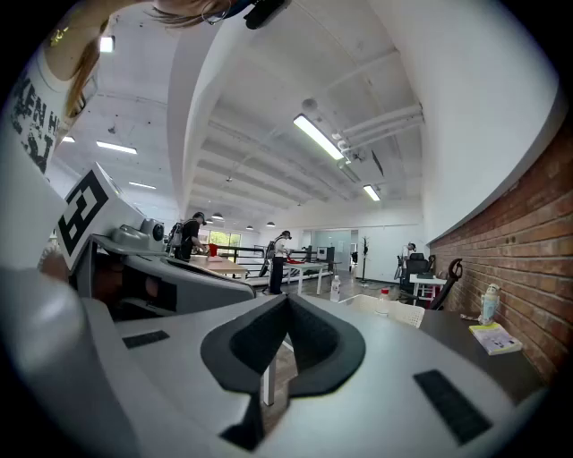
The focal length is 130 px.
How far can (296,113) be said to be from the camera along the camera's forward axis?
2.00 meters

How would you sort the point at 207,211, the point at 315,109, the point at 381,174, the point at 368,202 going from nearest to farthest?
the point at 315,109 → the point at 381,174 → the point at 368,202 → the point at 207,211

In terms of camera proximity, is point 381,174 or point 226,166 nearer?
point 381,174

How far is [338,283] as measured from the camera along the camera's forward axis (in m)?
0.96

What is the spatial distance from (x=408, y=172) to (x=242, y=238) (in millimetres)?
6539

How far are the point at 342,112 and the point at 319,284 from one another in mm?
3615

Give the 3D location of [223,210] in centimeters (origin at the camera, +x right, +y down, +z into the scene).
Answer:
(-318.1, -84.1, 624.0)

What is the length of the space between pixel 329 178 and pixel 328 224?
2448 millimetres

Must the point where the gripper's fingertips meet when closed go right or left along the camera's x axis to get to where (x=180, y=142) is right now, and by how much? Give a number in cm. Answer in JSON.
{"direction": "left", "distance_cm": 125.0}

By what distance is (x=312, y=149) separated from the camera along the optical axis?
119.12 inches

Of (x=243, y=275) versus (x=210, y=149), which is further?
(x=210, y=149)

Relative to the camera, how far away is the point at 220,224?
19.590 ft

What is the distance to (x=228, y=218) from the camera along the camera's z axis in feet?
20.15

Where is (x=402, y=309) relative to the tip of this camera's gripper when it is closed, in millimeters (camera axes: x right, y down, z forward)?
(568, 352, 376)

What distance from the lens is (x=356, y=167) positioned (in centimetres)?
247.1

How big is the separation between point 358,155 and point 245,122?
2.34 m

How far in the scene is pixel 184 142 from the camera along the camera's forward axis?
3.899ft

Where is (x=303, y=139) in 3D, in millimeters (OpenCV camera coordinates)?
(334, -1984, 2693)

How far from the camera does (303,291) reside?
345.2 cm

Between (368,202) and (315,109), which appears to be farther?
(368,202)

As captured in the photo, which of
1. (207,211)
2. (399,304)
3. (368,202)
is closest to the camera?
(399,304)

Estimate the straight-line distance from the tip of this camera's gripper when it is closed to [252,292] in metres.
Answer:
0.02

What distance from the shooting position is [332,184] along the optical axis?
15.225 feet

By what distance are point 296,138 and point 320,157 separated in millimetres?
911

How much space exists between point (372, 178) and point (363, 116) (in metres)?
1.48

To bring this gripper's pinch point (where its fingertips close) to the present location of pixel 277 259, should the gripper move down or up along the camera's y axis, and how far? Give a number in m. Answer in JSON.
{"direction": "down", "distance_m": 0.677}

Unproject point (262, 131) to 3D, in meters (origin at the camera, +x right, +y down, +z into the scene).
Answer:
(-0.547, -2.073, 2.535)
